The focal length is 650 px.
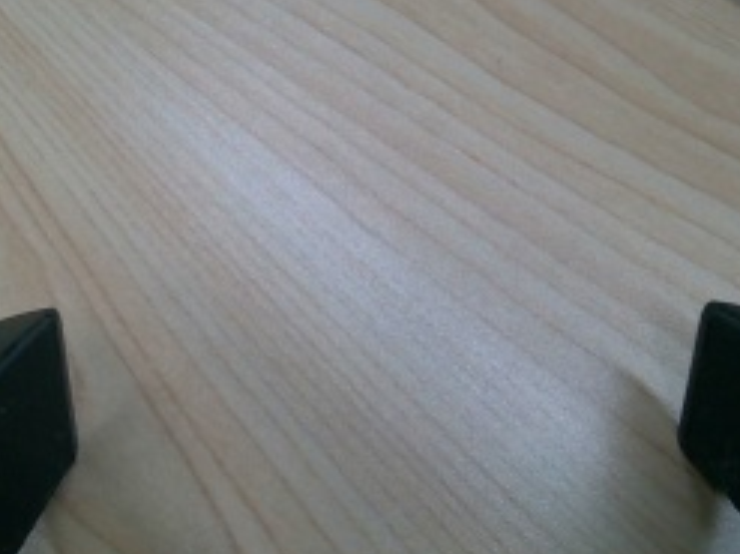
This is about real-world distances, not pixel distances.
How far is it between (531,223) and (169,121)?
0.07 metres

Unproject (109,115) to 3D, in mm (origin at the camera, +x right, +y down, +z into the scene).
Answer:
(-51, -32, 124)

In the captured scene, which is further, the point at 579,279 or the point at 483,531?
the point at 579,279

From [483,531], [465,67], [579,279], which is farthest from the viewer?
[465,67]

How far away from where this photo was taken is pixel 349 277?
112mm

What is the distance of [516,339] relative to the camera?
0.11m

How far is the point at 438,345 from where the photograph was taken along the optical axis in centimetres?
10.7

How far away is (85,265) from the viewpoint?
108 millimetres

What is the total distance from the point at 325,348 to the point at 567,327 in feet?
0.13

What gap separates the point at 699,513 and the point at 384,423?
0.05 metres

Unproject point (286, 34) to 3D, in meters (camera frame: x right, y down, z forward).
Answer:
(-0.018, -0.051, 0.137)

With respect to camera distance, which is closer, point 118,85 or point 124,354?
point 124,354

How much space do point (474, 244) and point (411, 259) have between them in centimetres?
1.2

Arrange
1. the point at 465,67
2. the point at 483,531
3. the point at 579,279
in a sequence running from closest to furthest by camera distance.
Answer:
the point at 483,531 → the point at 579,279 → the point at 465,67

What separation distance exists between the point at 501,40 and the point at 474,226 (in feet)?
0.16

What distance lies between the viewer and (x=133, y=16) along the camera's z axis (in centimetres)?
13.7

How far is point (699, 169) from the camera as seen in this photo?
128mm

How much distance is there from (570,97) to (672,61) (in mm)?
25

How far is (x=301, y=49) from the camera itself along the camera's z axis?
13.5 cm

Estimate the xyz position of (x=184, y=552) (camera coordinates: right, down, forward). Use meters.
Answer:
(-0.026, 0.039, 0.089)

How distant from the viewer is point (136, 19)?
0.14m

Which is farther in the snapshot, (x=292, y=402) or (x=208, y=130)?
(x=208, y=130)

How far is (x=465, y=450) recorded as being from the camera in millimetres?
100
